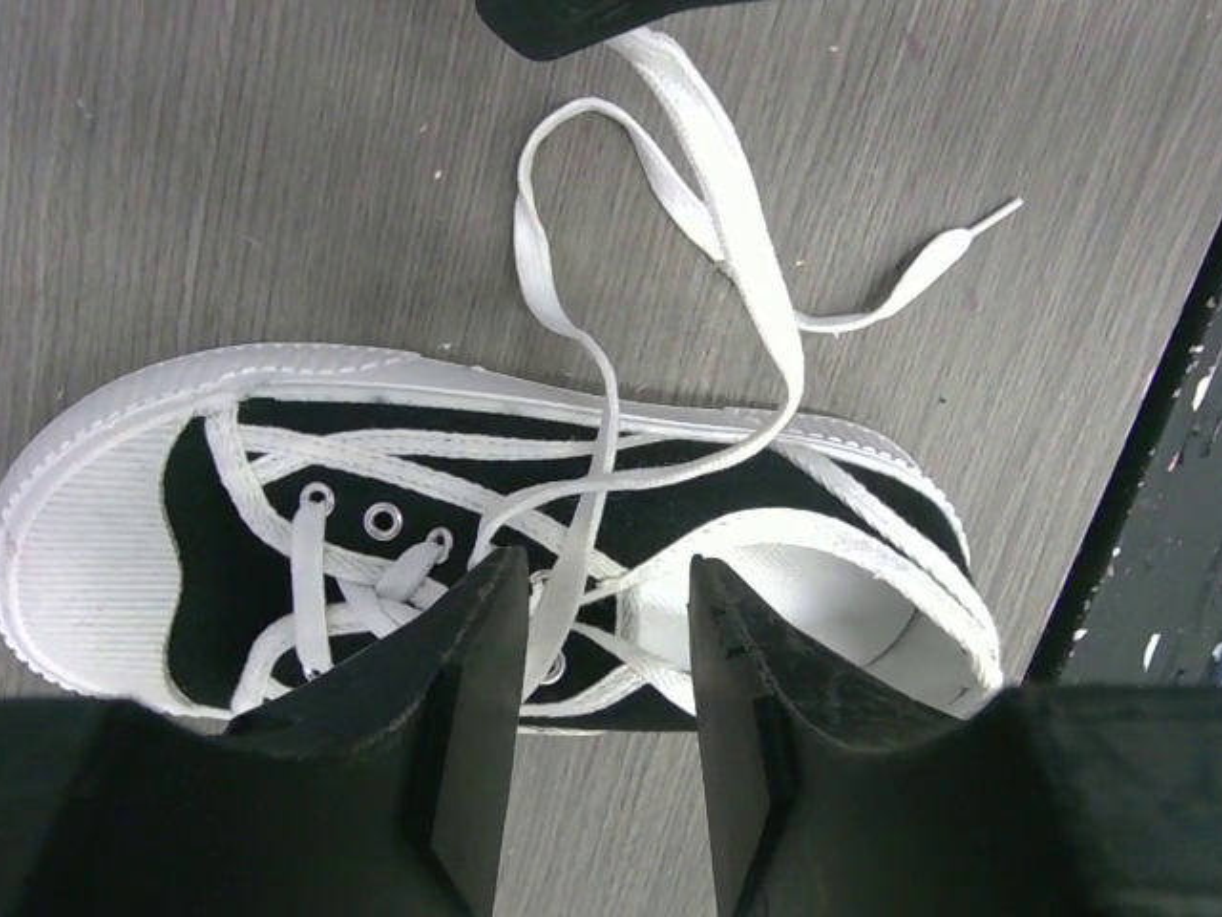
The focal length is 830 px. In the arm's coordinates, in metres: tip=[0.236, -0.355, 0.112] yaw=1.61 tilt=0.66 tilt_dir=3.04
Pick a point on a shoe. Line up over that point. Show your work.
Shoe: at (262, 497)
Spot straight below the gripper: (590, 523)
Gap right in the image ≈ -0.072 m
Gap up in the image ≈ 0.001 m
Image right, in the arm's axes = (cos(yaw), sin(yaw)) = (cos(1.61), sin(1.61)) = (-0.039, 0.999)
Image up, in the arm's axes = (-sin(yaw), cos(yaw)) = (-0.999, -0.039)
Move = gap right * image right + gap up * image up = -0.072 * (-0.039, 0.999) + 0.001 * (-0.999, -0.039) = (0.002, -0.072) m
Target = tip + move = (0.236, -0.355) + (0.002, -0.072) = (0.238, -0.427) m
Distance to move = sqrt(0.002^2 + (-0.072)^2) = 0.072 m
Lined up to begin with (within 0.02 m)? 0.072 >= 0.02, so no
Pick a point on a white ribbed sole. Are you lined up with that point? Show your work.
White ribbed sole: at (81, 564)
Spot straight below the gripper: (590, 523)
Gap right in the image ≈ -0.116 m
Gap up in the image ≈ -0.015 m
Image right, in the arm's axes = (cos(yaw), sin(yaw)) = (cos(1.61), sin(1.61)) = (-0.039, 0.999)
Image up, in the arm's axes = (-sin(yaw), cos(yaw)) = (-0.999, -0.039)
Move = gap right * image right + gap up * image up = -0.116 * (-0.039, 0.999) + (-0.015) * (-0.999, -0.039) = (0.020, -0.115) m
Target = tip + move = (0.236, -0.355) + (0.020, -0.115) = (0.256, -0.470) m
Distance to move = sqrt(0.020^2 + (-0.115)^2) = 0.117 m
Lined up (within 0.02 m)? 0.117 >= 0.02, so no
